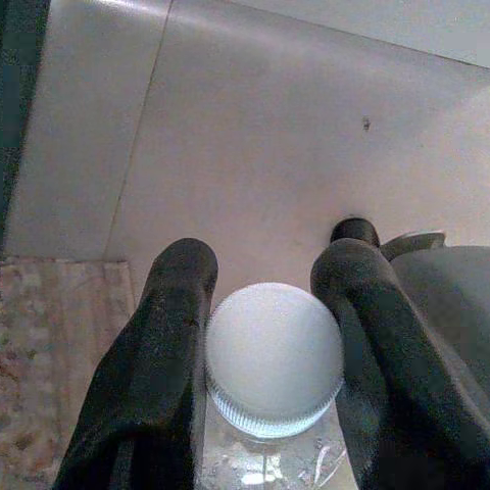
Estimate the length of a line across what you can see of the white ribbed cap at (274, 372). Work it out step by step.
Real span ≈ 2.8 cm
Edges: (268, 283), (280, 438)
Span in the image = √((280 - 268)² + (438 - 283)²) = 155 px
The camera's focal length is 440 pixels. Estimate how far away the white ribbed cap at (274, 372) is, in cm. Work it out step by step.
Distance = focal length · real span / span in the image = 440 · 2.8 / 155 = 7.9 cm
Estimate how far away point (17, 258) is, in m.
0.701
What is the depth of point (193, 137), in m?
0.638
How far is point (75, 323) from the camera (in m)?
0.694
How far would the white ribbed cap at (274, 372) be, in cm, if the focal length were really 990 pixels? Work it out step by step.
Distance = focal length · real span / span in the image = 990 · 2.8 / 155 = 17.9 cm
